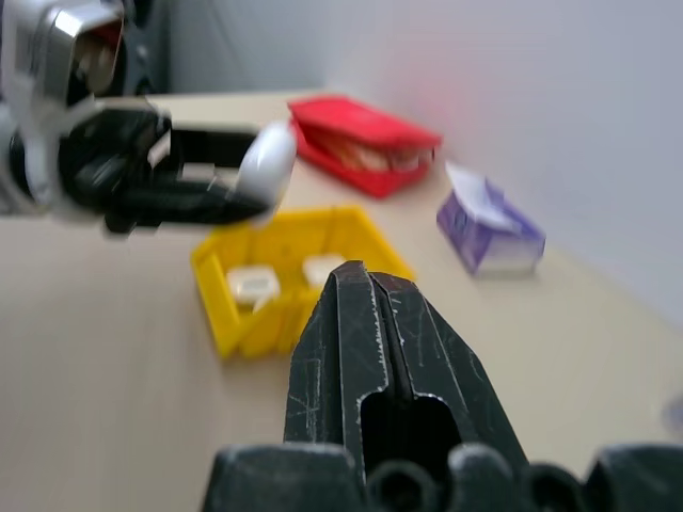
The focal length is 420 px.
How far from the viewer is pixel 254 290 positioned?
393 millimetres

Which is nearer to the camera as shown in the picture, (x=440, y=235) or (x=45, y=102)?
(x=45, y=102)

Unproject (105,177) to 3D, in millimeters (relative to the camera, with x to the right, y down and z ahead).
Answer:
(-118, -39, 215)

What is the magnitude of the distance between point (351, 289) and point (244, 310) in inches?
12.60

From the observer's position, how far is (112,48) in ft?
0.702

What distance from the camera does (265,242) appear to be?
41.4cm

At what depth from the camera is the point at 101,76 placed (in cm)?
21.9

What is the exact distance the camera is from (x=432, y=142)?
0.685 meters

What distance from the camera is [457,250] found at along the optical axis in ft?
1.885

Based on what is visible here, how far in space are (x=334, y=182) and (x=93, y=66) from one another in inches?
17.84

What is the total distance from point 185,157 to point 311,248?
0.655 feet

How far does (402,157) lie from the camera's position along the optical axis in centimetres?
65.1

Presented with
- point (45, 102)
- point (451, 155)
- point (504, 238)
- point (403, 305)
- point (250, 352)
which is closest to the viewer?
point (403, 305)

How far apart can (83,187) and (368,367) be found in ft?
0.692

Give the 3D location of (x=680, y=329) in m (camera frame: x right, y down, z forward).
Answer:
(0.477, 0.106, 0.576)

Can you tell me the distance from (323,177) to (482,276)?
0.275 metres

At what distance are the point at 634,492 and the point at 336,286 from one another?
50 millimetres

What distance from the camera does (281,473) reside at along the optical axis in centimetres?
4.5

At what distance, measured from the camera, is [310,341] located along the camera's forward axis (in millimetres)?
67

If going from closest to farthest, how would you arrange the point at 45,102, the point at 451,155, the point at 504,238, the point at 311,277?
the point at 45,102 → the point at 311,277 → the point at 504,238 → the point at 451,155

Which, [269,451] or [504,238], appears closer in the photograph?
[269,451]

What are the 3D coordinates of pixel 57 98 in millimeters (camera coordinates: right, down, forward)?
(-130, -72, 196)

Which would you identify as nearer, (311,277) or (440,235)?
(311,277)
